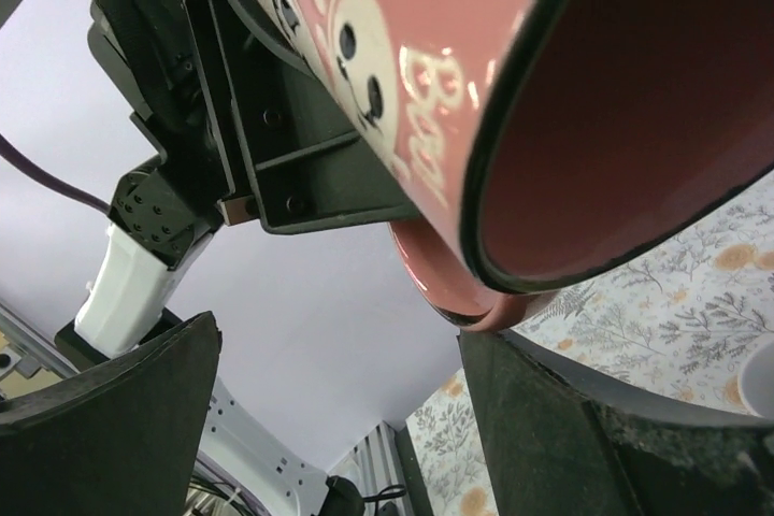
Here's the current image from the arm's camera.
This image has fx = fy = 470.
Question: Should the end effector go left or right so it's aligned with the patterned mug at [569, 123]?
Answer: right

